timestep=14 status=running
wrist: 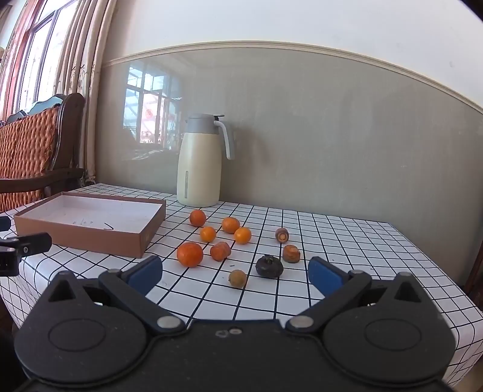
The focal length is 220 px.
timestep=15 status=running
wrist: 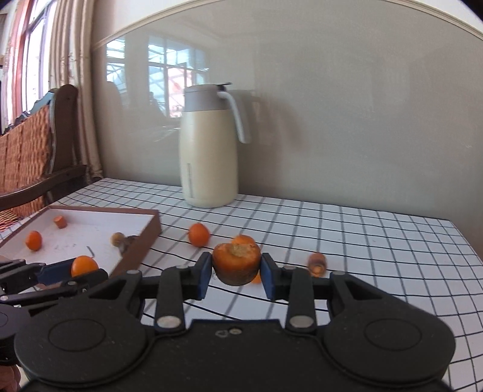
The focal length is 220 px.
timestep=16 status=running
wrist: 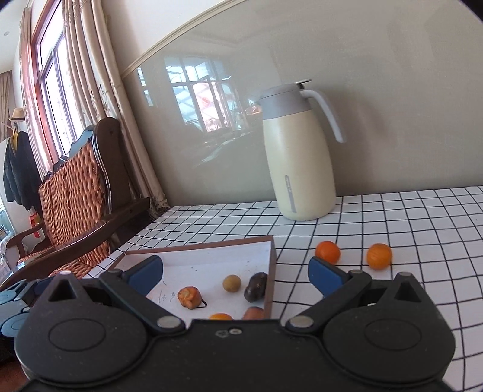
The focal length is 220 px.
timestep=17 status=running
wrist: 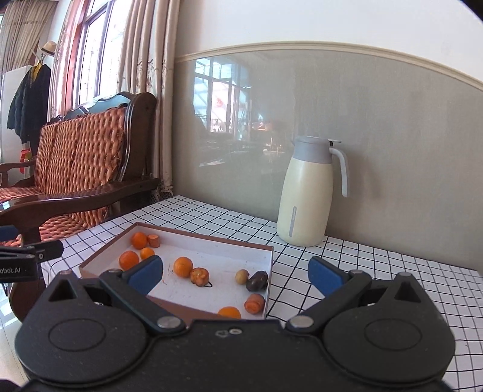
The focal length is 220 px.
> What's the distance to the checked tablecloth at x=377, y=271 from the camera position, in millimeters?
453
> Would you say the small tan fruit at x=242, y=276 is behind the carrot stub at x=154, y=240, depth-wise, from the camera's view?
no
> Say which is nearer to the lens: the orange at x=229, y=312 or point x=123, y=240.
orange at x=229, y=312
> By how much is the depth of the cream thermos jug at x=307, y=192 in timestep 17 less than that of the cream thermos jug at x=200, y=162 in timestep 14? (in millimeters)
116
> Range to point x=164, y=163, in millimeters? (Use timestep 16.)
797
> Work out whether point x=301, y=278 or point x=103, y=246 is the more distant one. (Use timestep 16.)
point x=103, y=246
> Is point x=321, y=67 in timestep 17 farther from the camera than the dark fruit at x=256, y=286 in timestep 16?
yes
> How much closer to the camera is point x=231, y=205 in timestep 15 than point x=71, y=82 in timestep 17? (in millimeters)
917
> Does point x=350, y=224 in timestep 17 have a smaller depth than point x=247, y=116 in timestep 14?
yes
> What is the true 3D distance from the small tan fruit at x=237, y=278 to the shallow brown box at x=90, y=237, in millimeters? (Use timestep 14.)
266
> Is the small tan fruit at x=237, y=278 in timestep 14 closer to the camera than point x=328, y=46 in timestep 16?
yes
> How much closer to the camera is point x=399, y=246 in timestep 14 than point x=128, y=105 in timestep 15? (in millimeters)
189
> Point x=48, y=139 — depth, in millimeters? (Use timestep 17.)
1264
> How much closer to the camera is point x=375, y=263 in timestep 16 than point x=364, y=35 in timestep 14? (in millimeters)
288
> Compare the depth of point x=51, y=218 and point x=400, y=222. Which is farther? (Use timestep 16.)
point x=51, y=218
